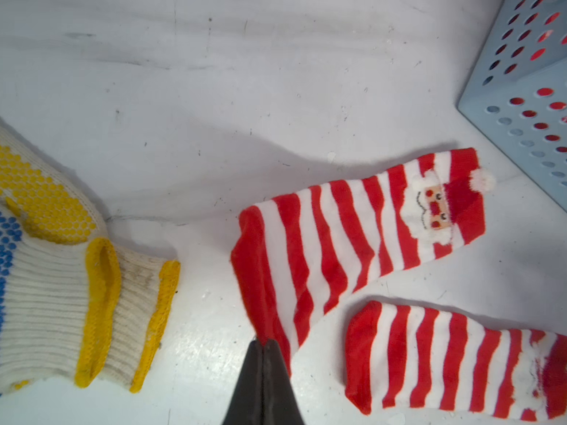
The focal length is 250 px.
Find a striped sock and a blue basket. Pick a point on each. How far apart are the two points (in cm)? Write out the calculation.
Striped sock: pixel (423, 357), depth ≈ 20.7 cm
Blue basket: pixel (542, 101), depth ≈ 17.0 cm
Offset in the image plane ≈ 19.6 cm
Depth offset = 20.7 - 17.0 = 3.7 cm
Distance = sqrt(offset in the image plane^2 + depth offset^2) = sqrt(19.6^2 + 3.7^2) = 19.9 cm
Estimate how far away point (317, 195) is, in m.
0.176
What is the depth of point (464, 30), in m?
0.220
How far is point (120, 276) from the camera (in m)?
0.142
